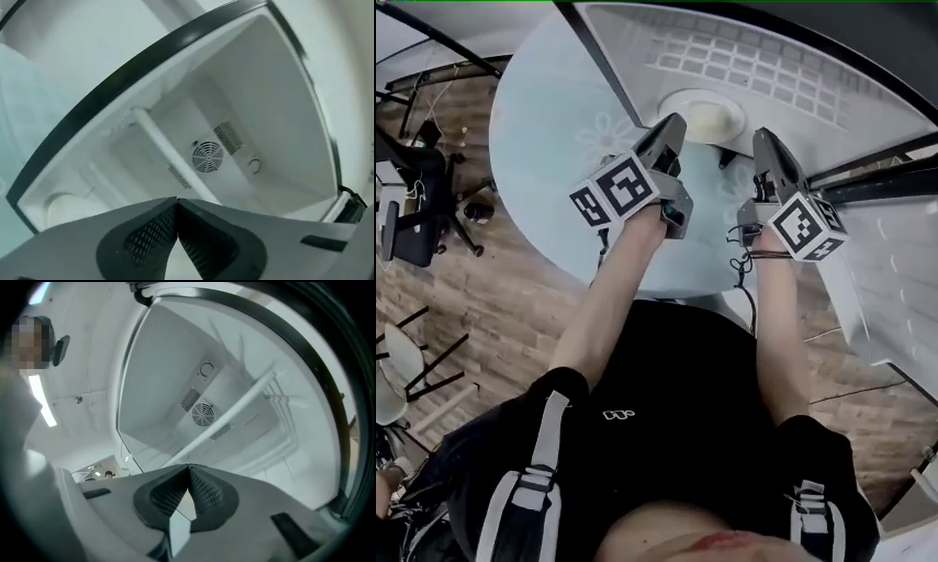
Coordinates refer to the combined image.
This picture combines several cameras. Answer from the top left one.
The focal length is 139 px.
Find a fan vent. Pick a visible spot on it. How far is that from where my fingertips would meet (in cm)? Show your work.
Where the fingertips would meet: at (191, 190), depth ~ 11.0 cm
Fan vent: at (207, 155), depth ~ 33.3 cm
Forward = object depth - fingertip depth = 33.3 - 11.0 = 22.3 cm
Right of the fingertips ~ 5.4 cm
Down from the fingertips ~ 1.9 cm
Distance = sqrt(forward**2 + right**2 + down**2) = sqrt(22.3**2 + 5.4**2 + 1.9**2) = 23.0 cm
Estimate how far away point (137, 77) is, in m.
0.116
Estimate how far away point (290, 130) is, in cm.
20.9
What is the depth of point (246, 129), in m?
0.337
